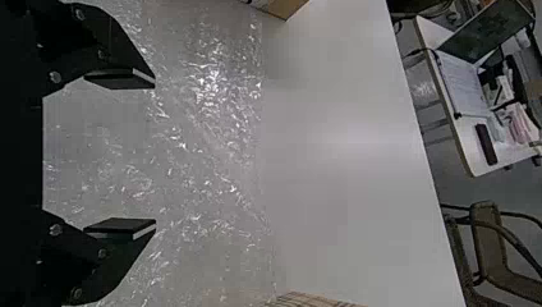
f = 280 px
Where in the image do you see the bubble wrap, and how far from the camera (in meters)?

(x=211, y=134), 0.278 metres

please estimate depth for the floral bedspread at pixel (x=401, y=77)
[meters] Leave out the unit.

no floral bedspread in view

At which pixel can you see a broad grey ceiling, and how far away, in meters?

not in frame

